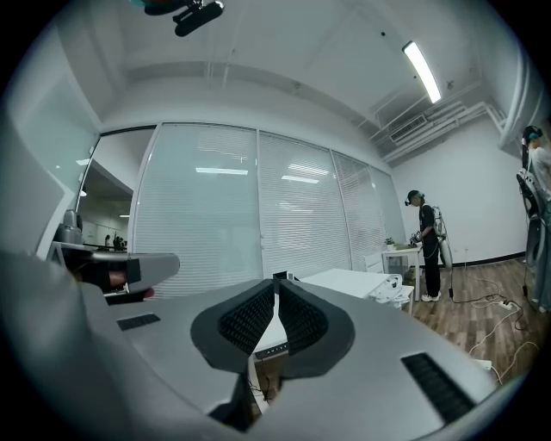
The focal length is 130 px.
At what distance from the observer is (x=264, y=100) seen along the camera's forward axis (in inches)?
60.66

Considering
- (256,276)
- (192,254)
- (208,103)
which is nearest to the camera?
(192,254)

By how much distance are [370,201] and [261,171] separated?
5.883 ft

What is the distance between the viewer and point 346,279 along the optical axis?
3.023ft

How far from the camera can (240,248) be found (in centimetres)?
105.3

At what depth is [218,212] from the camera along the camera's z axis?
1.05 meters

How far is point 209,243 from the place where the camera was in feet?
3.20

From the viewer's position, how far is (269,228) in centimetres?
116.7

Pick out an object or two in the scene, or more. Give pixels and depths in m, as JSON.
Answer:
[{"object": "table", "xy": [344, 282], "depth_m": 0.876}]

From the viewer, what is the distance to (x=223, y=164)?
1150mm

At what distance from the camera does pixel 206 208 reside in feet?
3.35

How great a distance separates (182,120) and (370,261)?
2.69 meters

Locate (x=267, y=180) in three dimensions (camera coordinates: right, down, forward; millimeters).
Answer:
(-94, -368, 1264)

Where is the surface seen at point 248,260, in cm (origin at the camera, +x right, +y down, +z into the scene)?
(-24.0, 36.5, 105.2)

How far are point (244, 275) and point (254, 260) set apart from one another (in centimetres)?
14.7

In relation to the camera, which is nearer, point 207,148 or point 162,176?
point 162,176

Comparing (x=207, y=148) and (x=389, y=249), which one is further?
(x=389, y=249)

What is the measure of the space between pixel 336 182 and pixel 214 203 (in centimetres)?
148.2
